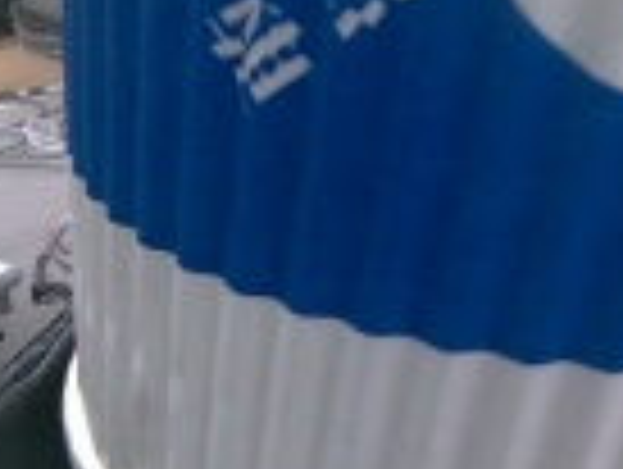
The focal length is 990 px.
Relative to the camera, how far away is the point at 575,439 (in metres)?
0.04

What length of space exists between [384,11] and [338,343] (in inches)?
0.55

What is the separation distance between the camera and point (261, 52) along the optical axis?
0.04m

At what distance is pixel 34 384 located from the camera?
8.3cm

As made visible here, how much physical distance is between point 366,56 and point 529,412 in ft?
0.05

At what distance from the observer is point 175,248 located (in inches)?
1.86

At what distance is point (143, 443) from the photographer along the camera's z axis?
0.173 feet

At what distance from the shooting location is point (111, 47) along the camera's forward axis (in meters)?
0.05

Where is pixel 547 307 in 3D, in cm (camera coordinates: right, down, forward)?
(1.0, 0.3, 3.9)

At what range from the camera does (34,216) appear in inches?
80.08

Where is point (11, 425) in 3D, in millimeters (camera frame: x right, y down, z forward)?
(-23, 15, 79)

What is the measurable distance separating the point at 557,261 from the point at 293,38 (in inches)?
0.54

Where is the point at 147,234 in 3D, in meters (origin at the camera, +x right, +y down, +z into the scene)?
(-0.008, 0.000, 0.049)

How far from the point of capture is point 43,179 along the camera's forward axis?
2.21m

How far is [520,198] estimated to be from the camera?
0.126 feet
